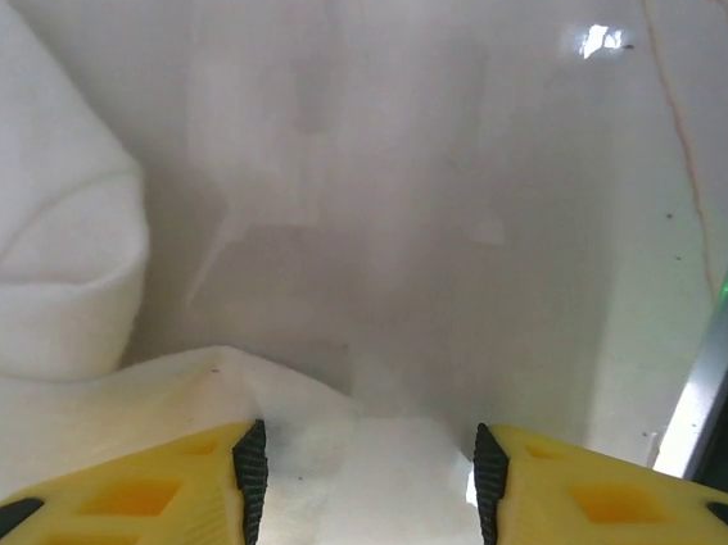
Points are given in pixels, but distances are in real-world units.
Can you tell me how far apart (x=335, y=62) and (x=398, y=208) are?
0.97 inches

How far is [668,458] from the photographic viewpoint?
9.7 centimetres

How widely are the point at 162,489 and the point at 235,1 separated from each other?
0.237ft

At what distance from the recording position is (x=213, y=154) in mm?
82

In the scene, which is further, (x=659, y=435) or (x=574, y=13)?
(x=659, y=435)

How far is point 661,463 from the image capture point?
9.7cm

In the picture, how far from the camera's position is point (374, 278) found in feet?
0.286

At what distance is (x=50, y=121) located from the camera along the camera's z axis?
0.073m

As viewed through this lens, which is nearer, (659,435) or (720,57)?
(720,57)

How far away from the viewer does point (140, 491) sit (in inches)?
2.80

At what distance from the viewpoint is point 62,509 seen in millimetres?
62

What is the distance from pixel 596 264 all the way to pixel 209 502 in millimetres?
70

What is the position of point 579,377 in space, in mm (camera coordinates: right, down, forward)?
(40, 19, 92)

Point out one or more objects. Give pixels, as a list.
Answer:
- white cloth (35, 245)

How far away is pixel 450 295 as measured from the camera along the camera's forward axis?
88 millimetres

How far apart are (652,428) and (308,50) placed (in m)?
0.092

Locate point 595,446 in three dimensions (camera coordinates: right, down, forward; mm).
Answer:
(45, 34, 97)
